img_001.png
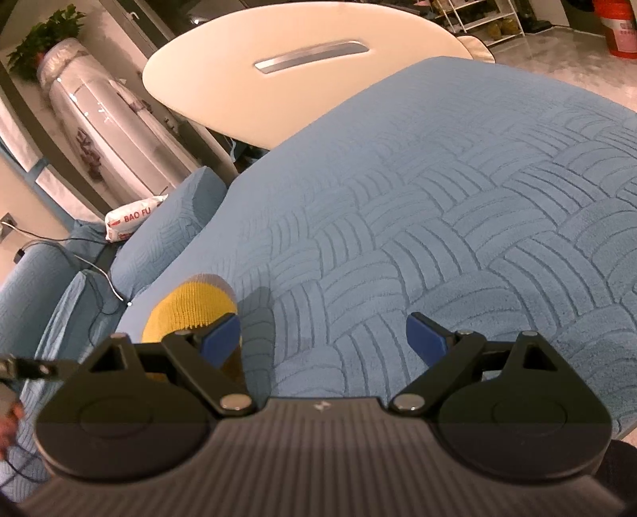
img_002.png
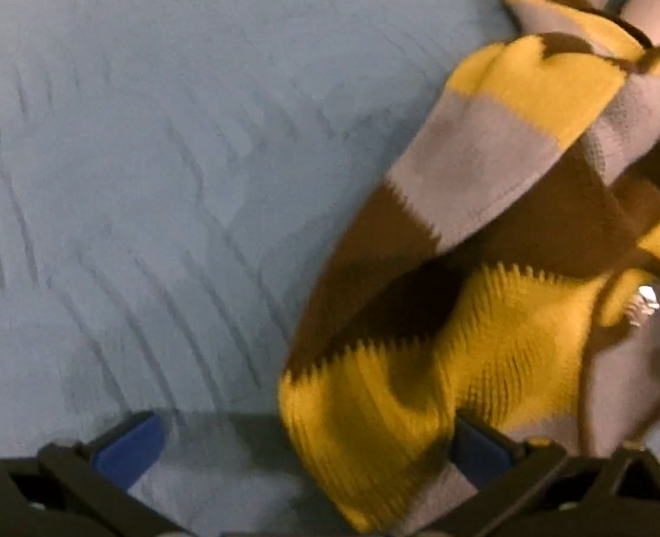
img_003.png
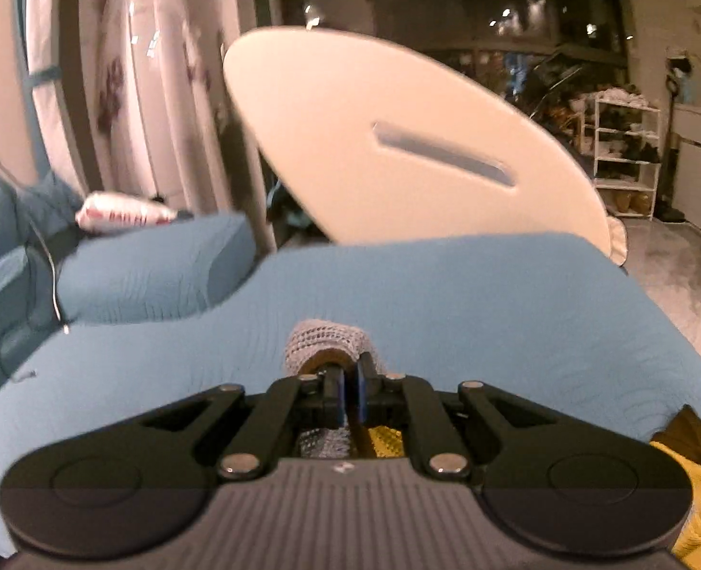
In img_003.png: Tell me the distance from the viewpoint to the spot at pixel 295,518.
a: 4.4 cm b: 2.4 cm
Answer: a
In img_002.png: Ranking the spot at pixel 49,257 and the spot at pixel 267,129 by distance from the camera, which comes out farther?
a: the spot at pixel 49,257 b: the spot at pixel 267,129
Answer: b
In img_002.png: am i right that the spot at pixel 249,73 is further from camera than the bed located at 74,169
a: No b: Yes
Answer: b
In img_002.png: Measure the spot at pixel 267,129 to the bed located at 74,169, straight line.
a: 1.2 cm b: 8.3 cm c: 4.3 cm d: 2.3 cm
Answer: b
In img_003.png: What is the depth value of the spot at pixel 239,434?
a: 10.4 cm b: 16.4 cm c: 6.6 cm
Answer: c
